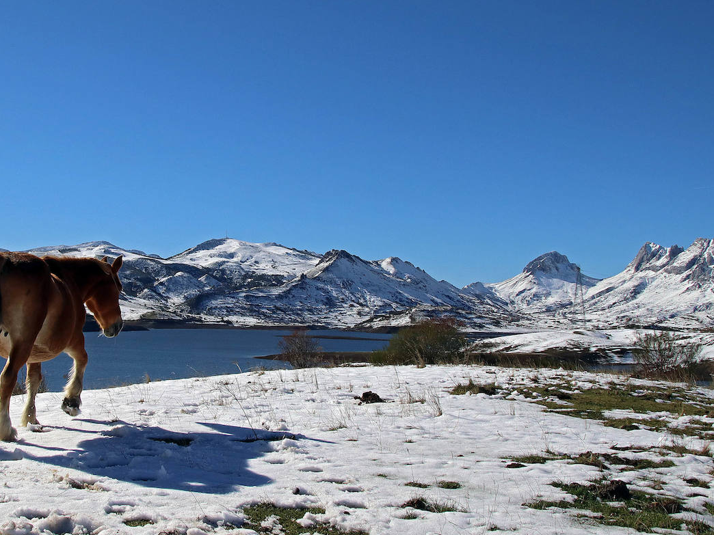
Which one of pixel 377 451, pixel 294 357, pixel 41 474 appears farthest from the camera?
pixel 294 357

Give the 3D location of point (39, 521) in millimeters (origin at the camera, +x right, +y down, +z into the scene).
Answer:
(-2200, 1762, 4052)

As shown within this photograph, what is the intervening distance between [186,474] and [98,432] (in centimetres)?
239

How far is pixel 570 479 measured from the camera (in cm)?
604

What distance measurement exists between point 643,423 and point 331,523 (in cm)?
698

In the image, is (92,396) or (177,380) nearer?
(92,396)

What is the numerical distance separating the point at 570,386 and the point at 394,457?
862 cm

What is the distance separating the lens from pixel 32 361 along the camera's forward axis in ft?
25.7

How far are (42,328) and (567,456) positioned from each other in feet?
22.5

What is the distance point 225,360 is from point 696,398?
63966 mm

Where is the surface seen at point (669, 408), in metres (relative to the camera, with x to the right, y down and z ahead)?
(5.93, 2.68, 11.25)

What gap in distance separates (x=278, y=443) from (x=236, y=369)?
34895 mm

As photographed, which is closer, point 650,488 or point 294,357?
point 650,488

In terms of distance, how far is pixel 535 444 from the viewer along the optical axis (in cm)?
787

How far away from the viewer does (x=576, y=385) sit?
14.3 meters

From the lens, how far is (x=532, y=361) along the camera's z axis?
75.7 ft

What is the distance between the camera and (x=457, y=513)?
4.86 metres

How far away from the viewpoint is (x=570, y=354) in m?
78.6

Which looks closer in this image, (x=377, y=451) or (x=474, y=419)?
(x=377, y=451)

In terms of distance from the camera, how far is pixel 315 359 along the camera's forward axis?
50.9m

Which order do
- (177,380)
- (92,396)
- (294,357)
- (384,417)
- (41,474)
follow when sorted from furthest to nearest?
(294,357)
(177,380)
(92,396)
(384,417)
(41,474)

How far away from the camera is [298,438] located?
774 cm

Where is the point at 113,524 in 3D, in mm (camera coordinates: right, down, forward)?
(-1750, 1844, 4205)
